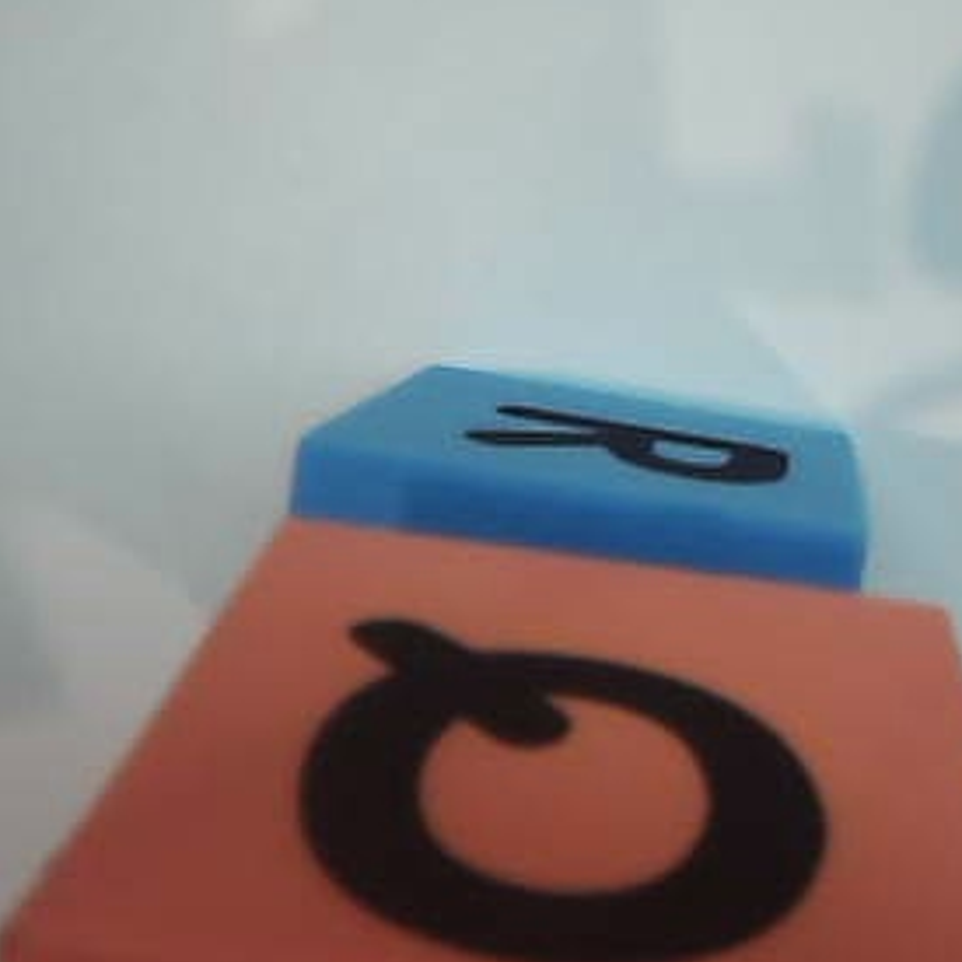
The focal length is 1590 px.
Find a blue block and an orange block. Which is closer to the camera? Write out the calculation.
Blue block: pixel (592, 481), depth ≈ 13.8 cm
Orange block: pixel (543, 914), depth ≈ 7.8 cm
Comparison: 7.8 < 13.8
Closer to the camera: orange block
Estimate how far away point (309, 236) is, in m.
0.182
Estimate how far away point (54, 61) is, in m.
0.181
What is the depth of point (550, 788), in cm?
8.8
